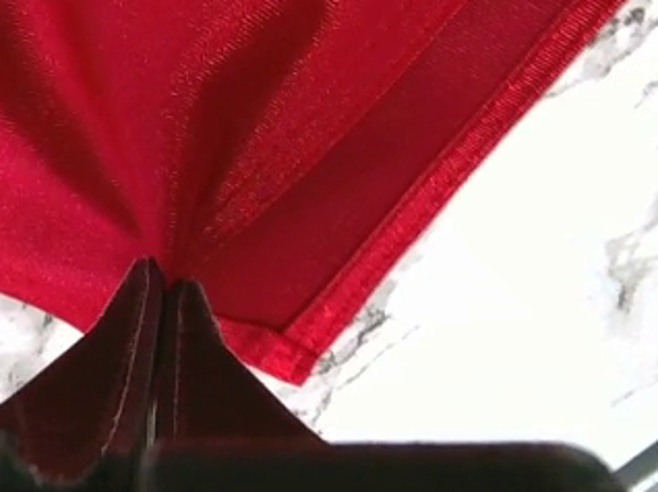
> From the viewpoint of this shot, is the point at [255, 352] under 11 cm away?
No.
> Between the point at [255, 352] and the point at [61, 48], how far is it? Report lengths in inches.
3.1 in.
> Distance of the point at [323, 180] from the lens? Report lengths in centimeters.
15.3 cm.
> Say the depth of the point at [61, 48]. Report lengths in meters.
0.132 m.
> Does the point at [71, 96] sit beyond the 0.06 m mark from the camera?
Yes.
